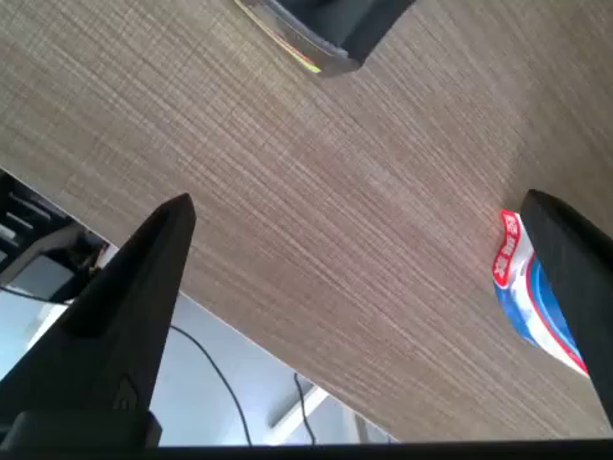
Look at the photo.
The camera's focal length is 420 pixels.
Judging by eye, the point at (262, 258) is 23.9 cm from the camera.
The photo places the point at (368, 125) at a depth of 21.9 cm.
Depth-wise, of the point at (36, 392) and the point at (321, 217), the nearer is the point at (36, 392).
